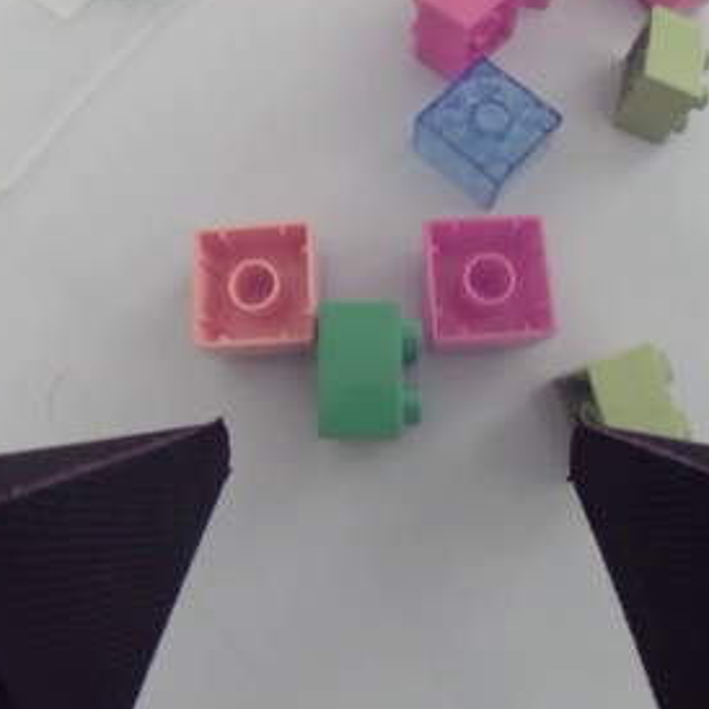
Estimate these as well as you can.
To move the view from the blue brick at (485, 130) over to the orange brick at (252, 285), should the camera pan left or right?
Left.

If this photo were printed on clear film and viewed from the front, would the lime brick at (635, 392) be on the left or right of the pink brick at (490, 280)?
Right.

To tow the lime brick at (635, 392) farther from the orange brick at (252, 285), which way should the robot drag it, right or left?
Right.

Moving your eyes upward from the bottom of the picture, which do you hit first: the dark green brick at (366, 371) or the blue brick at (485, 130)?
The dark green brick.

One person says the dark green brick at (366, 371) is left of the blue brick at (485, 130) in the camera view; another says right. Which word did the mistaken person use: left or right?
Right.

